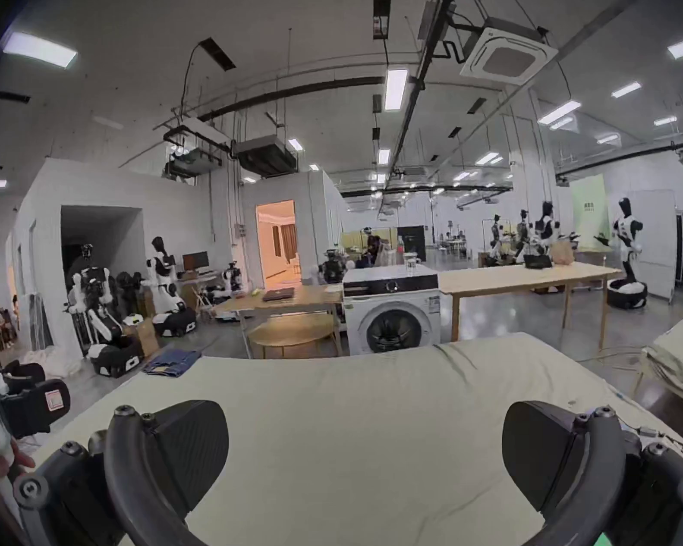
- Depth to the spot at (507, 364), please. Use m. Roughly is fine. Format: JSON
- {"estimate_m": 0.74}
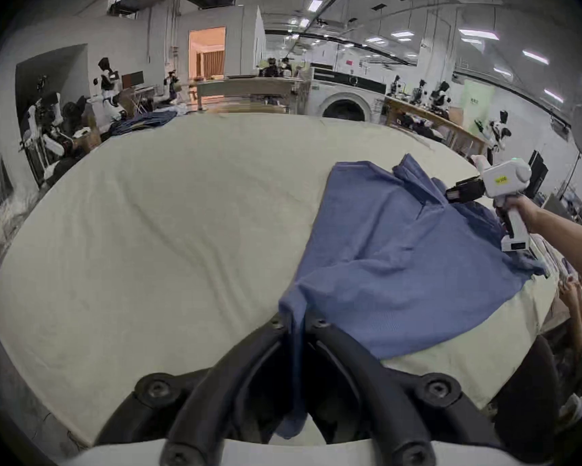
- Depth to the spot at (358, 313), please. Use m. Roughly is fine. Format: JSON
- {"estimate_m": 0.16}
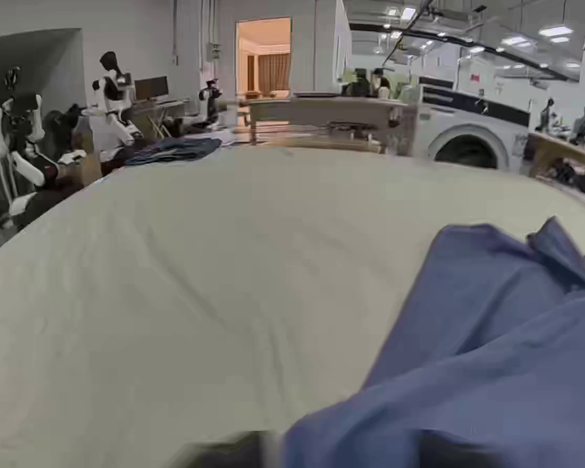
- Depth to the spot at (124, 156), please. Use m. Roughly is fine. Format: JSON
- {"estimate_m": 3.08}
